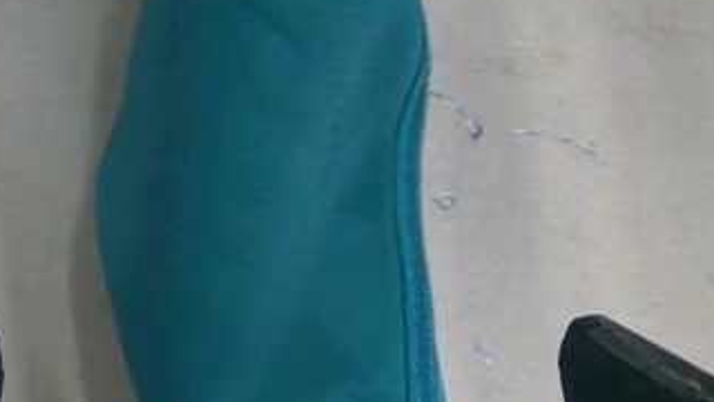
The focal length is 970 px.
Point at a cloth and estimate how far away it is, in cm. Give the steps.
Pixel: (255, 186)
Edge pixels: (96, 224), (418, 189)
Apparent size = sqrt((418 - 96)^2 + (224 - 189)^2) = 324 px
True size: about 6.0 cm
Depth = focal length * true size / apparent size = 970 * 6.0 / 324 = 18.0 cm
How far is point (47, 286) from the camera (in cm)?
19.0
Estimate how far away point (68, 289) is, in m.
0.192
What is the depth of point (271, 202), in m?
0.166
